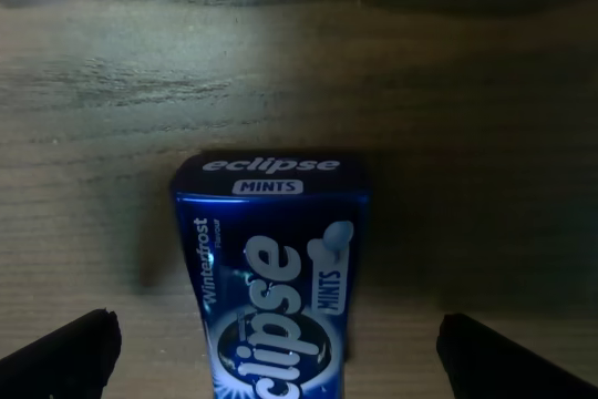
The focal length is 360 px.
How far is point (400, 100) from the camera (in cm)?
8.0
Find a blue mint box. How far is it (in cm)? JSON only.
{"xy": [274, 205], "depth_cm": 6.9}
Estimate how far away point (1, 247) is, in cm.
10.2
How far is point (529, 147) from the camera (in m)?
0.084
